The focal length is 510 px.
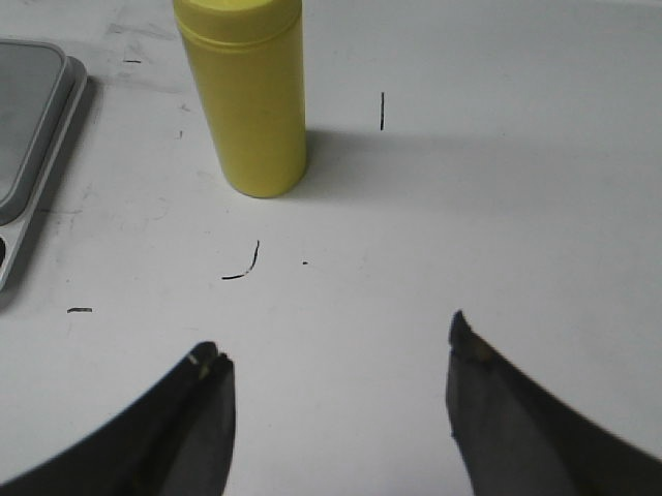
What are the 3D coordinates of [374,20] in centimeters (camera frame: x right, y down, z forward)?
(4.1, -18.9, 44.8)

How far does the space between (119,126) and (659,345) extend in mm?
405

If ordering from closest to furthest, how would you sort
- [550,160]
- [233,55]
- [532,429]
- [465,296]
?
[532,429], [233,55], [465,296], [550,160]

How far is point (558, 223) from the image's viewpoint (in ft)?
1.189

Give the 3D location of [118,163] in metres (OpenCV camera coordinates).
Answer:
(-0.154, -0.053, 0.377)

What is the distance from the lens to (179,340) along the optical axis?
321 millimetres

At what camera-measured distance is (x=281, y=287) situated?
0.338 metres

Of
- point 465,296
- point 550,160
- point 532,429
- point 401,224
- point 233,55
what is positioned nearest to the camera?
point 532,429

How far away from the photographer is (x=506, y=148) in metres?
0.391

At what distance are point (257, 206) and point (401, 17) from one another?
0.735 ft

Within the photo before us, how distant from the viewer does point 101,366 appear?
31.3 cm

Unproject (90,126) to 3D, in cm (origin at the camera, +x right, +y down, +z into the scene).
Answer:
(-18.1, -8.3, 39.1)

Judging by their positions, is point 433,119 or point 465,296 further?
point 433,119

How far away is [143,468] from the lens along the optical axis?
0.068m

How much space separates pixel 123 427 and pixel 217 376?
25 millimetres

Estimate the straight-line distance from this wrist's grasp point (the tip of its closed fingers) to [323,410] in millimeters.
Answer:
201

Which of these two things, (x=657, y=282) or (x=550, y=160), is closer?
(x=657, y=282)

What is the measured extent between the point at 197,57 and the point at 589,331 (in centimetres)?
28.5

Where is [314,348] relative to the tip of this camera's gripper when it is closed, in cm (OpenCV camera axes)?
(-1.1, 3.9, 20.4)

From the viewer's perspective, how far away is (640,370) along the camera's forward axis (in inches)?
12.48

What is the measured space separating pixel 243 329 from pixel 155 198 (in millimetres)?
117

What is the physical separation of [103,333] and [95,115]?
0.175 metres

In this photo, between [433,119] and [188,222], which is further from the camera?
[433,119]

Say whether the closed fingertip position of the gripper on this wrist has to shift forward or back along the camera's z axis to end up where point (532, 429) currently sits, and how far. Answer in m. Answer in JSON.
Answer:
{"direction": "back", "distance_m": 0.042}

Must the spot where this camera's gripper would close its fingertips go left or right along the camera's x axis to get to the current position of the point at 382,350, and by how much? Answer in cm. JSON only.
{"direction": "right", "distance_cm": 3.1}

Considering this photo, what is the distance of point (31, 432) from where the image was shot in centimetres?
29.6

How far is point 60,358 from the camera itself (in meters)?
0.315
